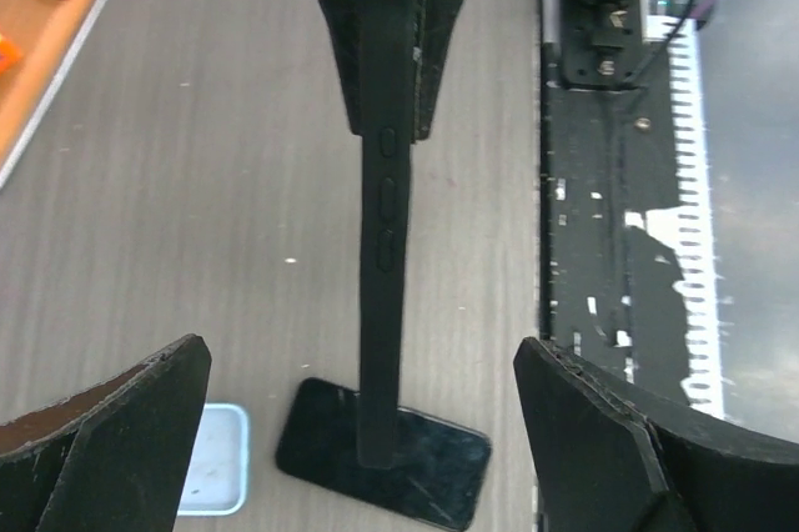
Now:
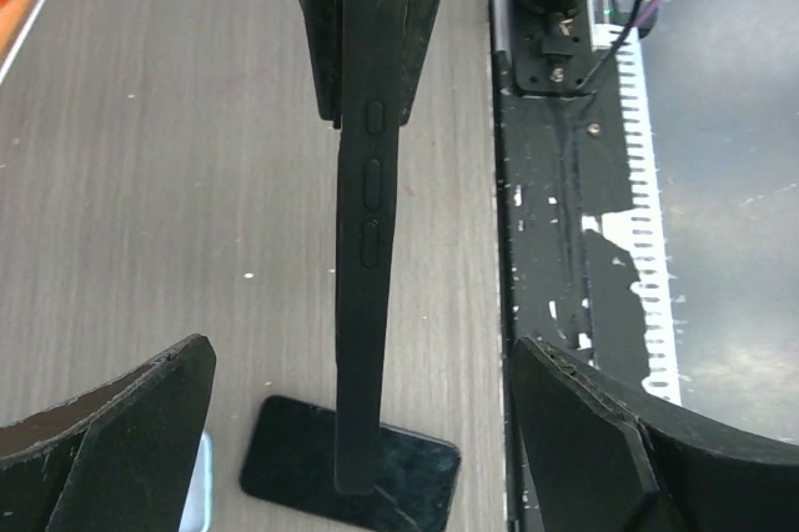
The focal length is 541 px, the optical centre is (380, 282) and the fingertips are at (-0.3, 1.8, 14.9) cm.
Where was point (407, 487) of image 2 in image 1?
[437, 474]
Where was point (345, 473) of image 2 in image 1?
[367, 458]
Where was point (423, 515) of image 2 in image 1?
[452, 502]
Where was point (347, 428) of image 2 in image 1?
[367, 416]
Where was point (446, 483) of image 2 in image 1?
[476, 473]
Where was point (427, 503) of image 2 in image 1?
[456, 492]
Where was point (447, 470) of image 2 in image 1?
[478, 459]
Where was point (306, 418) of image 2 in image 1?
[340, 401]
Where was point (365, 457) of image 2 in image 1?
[385, 444]
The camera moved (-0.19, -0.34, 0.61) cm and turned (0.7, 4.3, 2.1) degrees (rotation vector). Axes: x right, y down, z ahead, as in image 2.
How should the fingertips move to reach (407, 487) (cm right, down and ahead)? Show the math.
Same point in image 1: (437, 474)
Lens distortion: small
Without the rotation = (437, 474) rotated by (-0.7, -4.3, -2.1) degrees = (403, 479)
Disparity in y = 479 - 487 = -8 px, too small to triangulate
Estimated depth ≈ 37.5 cm
Right of the camera = (x - centre x) × depth / focal length = (407 - 380) × 37.5 / 541 = 1.9 cm
Down from the camera = (y - centre y) × depth / focal length = (487 - 282) × 37.5 / 541 = 14.2 cm
Offset = (right, down, depth) - fingertips = (1.9, 14.2, 37.5) - (-0.3, 1.8, 14.9) = (2.2, 12.4, 22.6) cm
Between the fingers? no
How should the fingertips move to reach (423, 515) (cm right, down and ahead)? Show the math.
Same point in image 1: (452, 502)
Lens distortion: small
Without the rotation = (452, 502) rotated by (-0.7, -4.3, -2.1) degrees = (419, 506)
Disparity in y = 506 - 515 = -9 px, too small to triangulate
Estimated depth ≈ 37.2 cm
Right of the camera = (x - centre x) × depth / focal length = (423 - 380) × 37.2 / 541 = 3.0 cm
Down from the camera = (y - centre y) × depth / focal length = (515 - 282) × 37.2 / 541 = 16.0 cm
Offset = (right, down, depth) - fingertips = (3.0, 16.0, 37.2) - (-0.3, 1.8, 14.9) = (3.3, 14.2, 22.3) cm
Between the fingers? no
